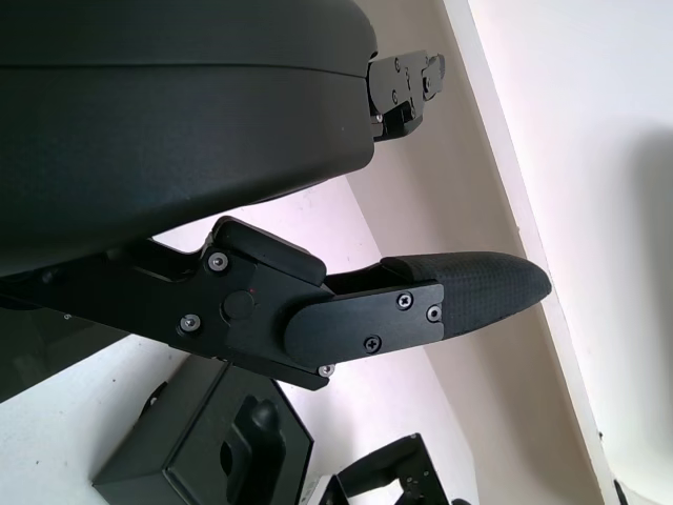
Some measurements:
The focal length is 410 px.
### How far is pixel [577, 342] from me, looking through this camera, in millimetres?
Approximately 573 millimetres.

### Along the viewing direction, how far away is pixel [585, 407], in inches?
Approximately 21.4 inches.

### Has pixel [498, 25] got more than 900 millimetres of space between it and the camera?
No.

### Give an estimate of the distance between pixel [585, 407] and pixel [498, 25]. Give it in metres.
Approximately 0.489 metres.

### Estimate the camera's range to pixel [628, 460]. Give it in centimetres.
Approximately 63.4 centimetres.

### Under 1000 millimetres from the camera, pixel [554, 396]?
Yes.

